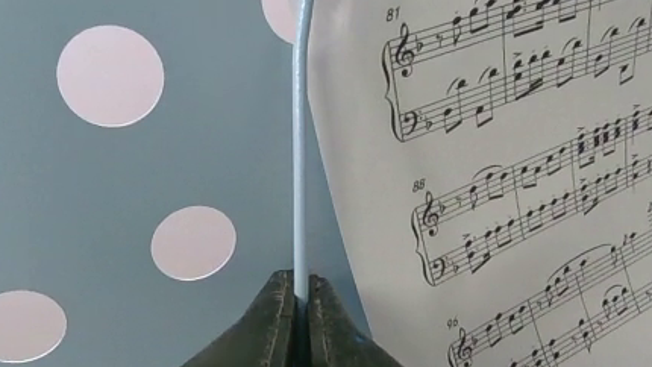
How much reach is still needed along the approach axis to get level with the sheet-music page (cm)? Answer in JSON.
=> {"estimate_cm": 5.2}
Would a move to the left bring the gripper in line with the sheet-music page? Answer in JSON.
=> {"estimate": false}
